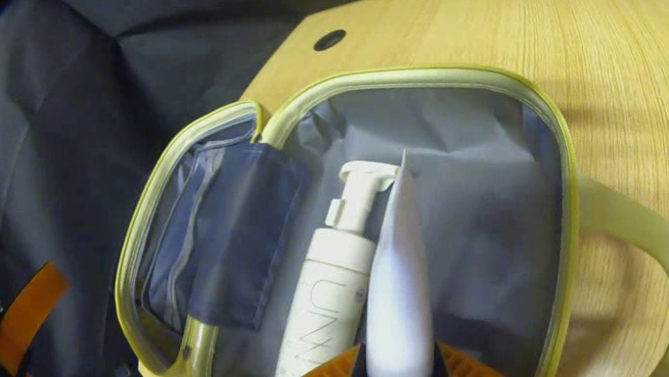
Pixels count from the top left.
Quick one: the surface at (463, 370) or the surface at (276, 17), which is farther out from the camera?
surface at (276, 17)
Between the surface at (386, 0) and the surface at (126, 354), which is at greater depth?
surface at (126, 354)
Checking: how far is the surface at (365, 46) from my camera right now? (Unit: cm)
38.2
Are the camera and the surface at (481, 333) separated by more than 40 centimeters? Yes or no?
No
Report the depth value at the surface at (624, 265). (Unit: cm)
13.3
